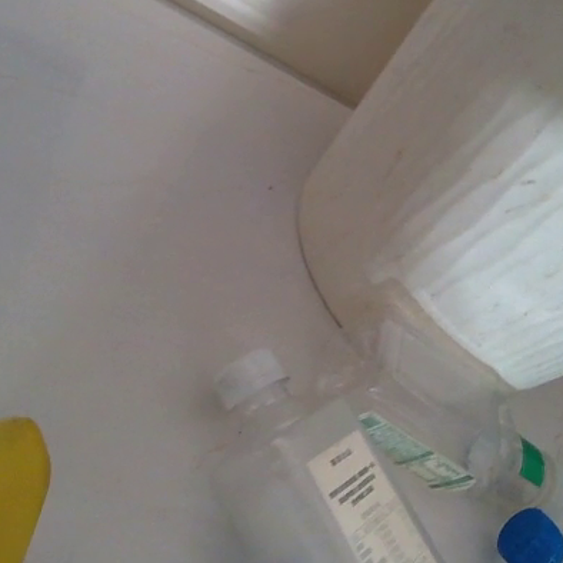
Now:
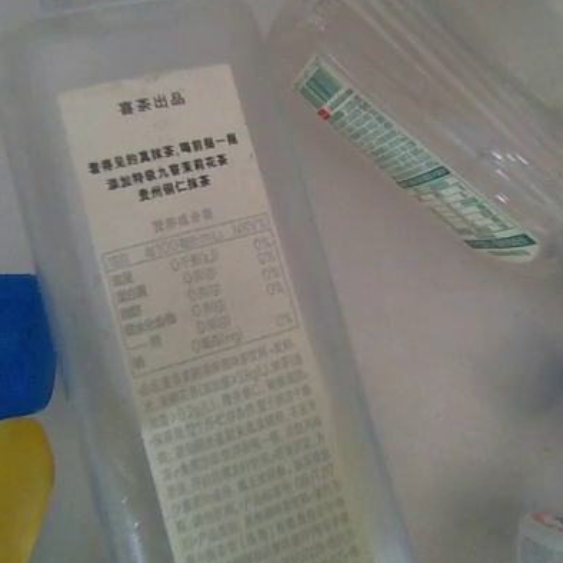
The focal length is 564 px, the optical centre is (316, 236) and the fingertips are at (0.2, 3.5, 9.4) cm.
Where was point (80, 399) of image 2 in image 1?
out of view
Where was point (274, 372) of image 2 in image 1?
out of view
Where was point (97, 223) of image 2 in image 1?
[342, 522]
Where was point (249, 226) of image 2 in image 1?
[393, 505]
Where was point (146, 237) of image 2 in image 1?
[361, 523]
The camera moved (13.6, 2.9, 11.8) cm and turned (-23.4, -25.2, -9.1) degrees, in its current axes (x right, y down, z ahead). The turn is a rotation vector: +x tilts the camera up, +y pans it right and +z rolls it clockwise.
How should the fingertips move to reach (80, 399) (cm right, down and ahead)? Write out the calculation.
Match in image 1: out of view, so can't triangulate
Depth ~ 10.0 cm
Right of the camera = (x - centre x) * depth / focal length = (80 - 316) * 10.0 / 564 = -4.2 cm
Down from the camera = (y - centre y) * depth / focal length = (399 - 236) * 10.0 / 564 = 2.9 cm
Offset = (right, down, depth) - fingertips = (-4.2, 2.9, 10.0) - (0.2, 3.5, 9.4) = (-4.4, -0.6, 0.6) cm
Is that point where the fingertips would close? maybe
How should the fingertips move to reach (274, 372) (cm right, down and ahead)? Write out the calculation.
Match in image 1: out of view, so can't triangulate
Depth ~ 10.2 cm
Right of the camera = (x - centre x) * depth / focal length = (274 - 316) * 10.2 / 564 = -0.8 cm
Down from the camera = (y - centre y) * depth / focal length = (372 - 236) * 10.2 / 564 = 2.5 cm
Offset = (right, down, depth) - fingertips = (-0.8, 2.5, 10.2) - (0.2, 3.5, 9.4) = (-1.0, -1.0, 0.8) cm
Is that point where the fingertips would close? maybe
